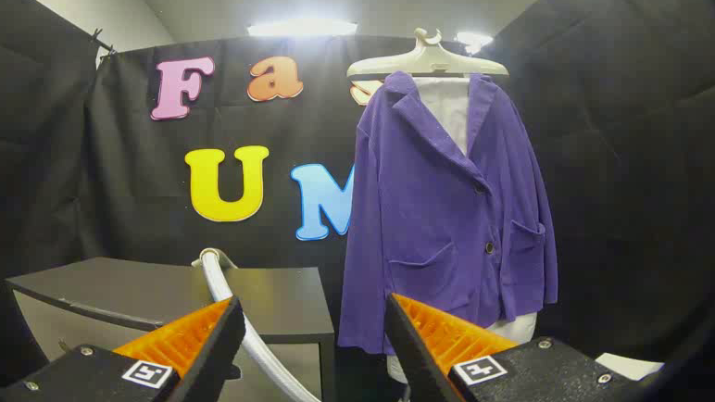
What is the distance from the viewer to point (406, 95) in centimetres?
52.2

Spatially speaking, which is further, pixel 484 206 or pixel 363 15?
pixel 363 15

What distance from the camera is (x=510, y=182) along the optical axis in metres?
0.52

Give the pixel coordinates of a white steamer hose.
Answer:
[276,367]

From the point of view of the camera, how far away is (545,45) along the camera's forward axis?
85.9 centimetres

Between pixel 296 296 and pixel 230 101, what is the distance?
36.99 inches

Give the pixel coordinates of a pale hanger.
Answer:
[426,63]

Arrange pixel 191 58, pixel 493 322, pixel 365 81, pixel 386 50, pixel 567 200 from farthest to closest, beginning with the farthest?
pixel 386 50
pixel 191 58
pixel 567 200
pixel 365 81
pixel 493 322

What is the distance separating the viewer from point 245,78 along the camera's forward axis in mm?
1050

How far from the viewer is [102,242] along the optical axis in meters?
0.80

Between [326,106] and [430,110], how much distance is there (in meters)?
0.62

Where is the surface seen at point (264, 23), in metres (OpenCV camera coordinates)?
(-0.861, -1.995, 2.397)

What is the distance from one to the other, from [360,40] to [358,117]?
474 mm

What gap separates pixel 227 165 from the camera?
3.270 feet

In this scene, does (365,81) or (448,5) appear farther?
(448,5)

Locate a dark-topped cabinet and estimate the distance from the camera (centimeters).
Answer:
(172, 299), 37.3 centimeters

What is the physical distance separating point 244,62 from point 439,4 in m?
2.30

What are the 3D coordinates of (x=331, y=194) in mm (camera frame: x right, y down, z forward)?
(-88, -23, 1023)

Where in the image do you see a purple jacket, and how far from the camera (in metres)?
(447, 215), 0.519 metres

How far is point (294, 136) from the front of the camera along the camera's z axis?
41.39 inches

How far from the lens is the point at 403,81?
21.18 inches
